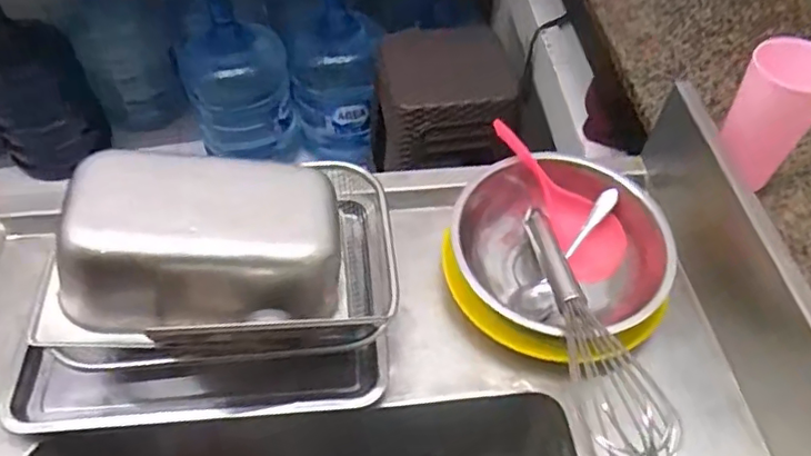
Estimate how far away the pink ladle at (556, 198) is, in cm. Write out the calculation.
Edges: (498, 118), (590, 283)
Physical size ≈ 19.2 cm
Size in pixels = √((590 - 498)² + (283 - 118)²) = 189 px
Focal length ≈ 630 px
Distance = focal length · physical size / size in pixels = 630 · 19.2 / 189 = 64.0 cm
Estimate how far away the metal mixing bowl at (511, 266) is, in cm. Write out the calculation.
Edges: (453, 244), (675, 244)
Physical size ≈ 21.3 cm
Size in pixels = 675 - 453 = 222 px
Distance = focal length · physical size / size in pixels = 630 · 21.3 / 222 = 60.4 cm
